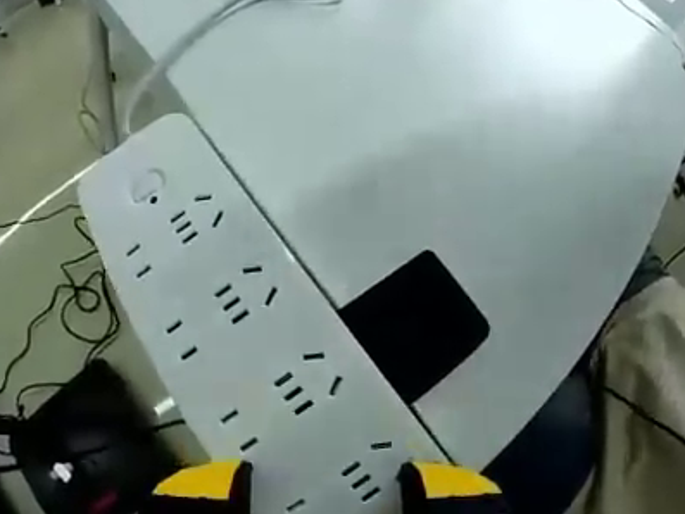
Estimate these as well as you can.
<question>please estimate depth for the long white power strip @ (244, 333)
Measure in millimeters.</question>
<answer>Depth: 132 millimeters.</answer>
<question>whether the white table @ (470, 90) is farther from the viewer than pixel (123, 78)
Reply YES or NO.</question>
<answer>NO.</answer>
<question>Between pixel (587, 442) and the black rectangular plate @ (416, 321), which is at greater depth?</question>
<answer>The farther one is pixel (587, 442).</answer>
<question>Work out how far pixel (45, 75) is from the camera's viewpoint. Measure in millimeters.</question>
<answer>About 1258 millimeters.</answer>
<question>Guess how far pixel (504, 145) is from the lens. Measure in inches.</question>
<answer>Around 8 inches.</answer>
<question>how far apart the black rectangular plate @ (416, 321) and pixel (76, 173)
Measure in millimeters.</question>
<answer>1324 millimeters or so.</answer>
